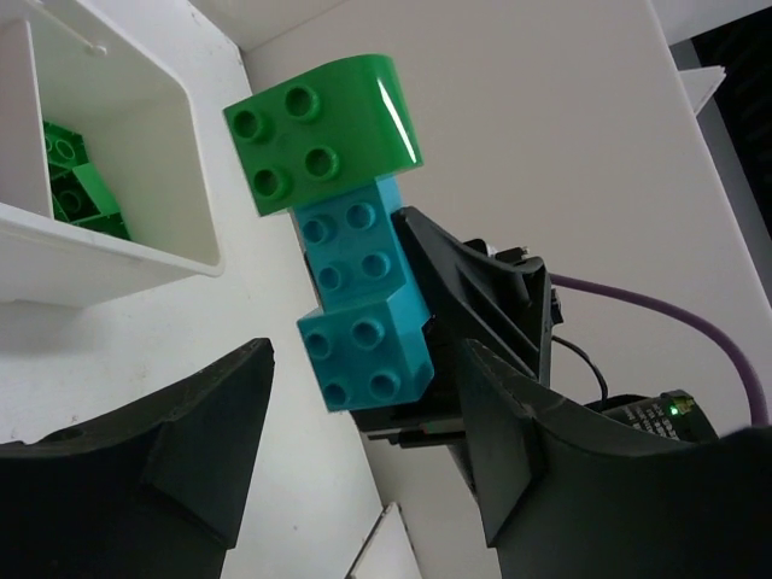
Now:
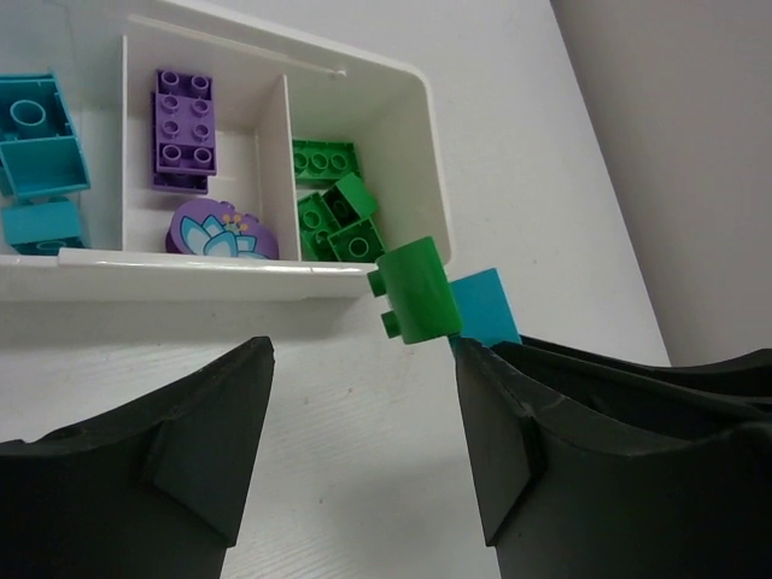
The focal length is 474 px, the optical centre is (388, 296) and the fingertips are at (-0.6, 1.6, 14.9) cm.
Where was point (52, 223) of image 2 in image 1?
out of view
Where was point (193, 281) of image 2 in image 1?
out of view
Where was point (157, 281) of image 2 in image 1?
out of view
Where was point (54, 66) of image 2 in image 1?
out of view
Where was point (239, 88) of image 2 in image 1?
out of view
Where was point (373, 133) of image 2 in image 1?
[111, 130]
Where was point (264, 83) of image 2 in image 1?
out of view
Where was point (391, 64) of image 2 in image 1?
[158, 63]
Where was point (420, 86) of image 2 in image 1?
[183, 96]
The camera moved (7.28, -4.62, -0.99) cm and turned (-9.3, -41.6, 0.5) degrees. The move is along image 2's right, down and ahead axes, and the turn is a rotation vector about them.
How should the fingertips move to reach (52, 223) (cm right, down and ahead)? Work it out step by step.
Match in image 1: out of view, so can't triangulate
Depth ≈ 23.1 cm
Right of the camera ≈ -16.6 cm
Down from the camera ≈ -3.6 cm
From the fingertips = (right, down, depth) - fingertips = (-16.6, -3.6, 23.1) - (-0.6, 1.6, 14.9) = (-16.0, -5.2, 8.2) cm
Between the fingers? no
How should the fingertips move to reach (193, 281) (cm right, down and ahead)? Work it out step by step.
Match in image 1: out of view, so can't triangulate
Depth ≈ 23.2 cm
Right of the camera = (x - centre x) · depth / focal length = (193 - 388) · 23.2 / 474 = -9.5 cm
Down from the camera = (y - centre y) · depth / focal length = (281 - 296) · 23.2 / 474 = -0.7 cm
From the fingertips = (right, down, depth) - fingertips = (-9.5, -0.7, 23.2) - (-0.6, 1.6, 14.9) = (-8.9, -2.3, 8.3) cm
Between the fingers? no
